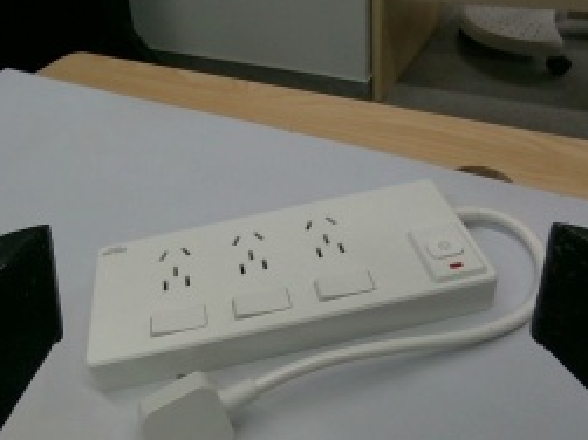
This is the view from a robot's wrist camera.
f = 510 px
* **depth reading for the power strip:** 272 millimetres
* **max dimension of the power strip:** 210 millimetres
